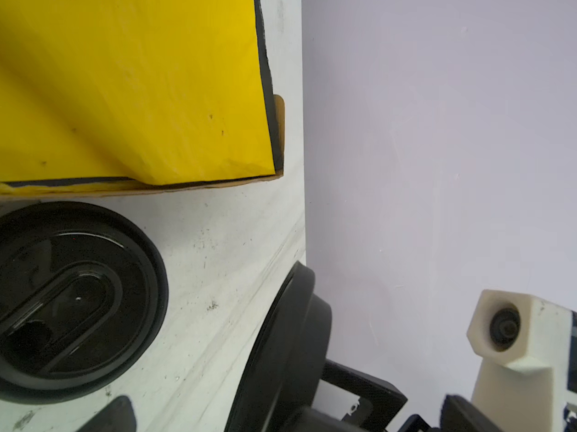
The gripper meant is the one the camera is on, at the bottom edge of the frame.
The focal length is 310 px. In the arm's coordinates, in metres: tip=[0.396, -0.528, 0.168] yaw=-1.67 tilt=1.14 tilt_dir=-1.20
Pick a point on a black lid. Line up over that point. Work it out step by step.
Black lid: at (53, 293)
Where the gripper would land: (288, 417)
Gap right in the picture ~ -0.007 m
Gap up in the picture ~ 0.027 m
Picture right, in the arm's axes = (cos(yaw), sin(yaw)) = (cos(-1.67), sin(-1.67)) = (-0.099, -0.995)
Picture up, in the arm's axes = (-sin(yaw), cos(yaw)) = (0.995, -0.099)
Move = gap right * picture right + gap up * picture up = -0.007 * (-0.099, -0.995) + 0.027 * (0.995, -0.099) = (0.028, 0.004) m
Goal = tip + move = (0.396, -0.528) + (0.028, 0.004) = (0.424, -0.524) m
Distance to move = sqrt(0.028**2 + 0.004**2) = 0.028 m
Lined up before the move (within 0.02 m)? 0.028 >= 0.02, so no
